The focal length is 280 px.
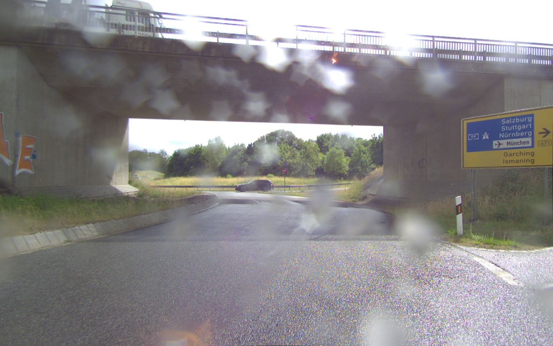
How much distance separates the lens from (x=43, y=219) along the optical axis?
6.82 metres

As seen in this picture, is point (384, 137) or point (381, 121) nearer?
point (381, 121)

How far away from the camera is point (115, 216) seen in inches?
298

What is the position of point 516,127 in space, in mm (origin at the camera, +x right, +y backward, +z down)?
(7719, -9199, -1483)

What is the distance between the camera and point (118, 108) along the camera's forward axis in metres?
17.4

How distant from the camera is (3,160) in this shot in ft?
33.9

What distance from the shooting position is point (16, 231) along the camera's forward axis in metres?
5.63

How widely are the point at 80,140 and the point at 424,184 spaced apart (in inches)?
801

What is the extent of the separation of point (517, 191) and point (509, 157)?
11.6 feet

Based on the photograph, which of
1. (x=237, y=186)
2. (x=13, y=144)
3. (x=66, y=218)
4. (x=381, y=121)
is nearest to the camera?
(x=66, y=218)

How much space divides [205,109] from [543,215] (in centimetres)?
1660

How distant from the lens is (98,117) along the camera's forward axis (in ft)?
55.7

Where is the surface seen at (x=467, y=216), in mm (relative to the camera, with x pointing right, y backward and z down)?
(4996, -7482, 1036)

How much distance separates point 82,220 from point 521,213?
14.1m

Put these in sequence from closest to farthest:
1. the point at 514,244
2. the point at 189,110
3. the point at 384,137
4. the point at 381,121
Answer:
the point at 514,244 → the point at 189,110 → the point at 381,121 → the point at 384,137

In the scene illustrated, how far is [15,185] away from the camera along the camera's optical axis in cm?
1030

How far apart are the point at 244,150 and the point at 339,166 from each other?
2827 centimetres

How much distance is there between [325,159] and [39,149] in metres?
52.4

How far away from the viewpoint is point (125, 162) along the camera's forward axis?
69.7 ft

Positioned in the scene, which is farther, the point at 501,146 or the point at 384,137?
the point at 384,137

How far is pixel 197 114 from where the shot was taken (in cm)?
1938

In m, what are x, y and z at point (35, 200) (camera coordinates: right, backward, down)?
(-7.54, -8.79, 0.77)

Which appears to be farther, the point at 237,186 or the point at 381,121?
the point at 237,186
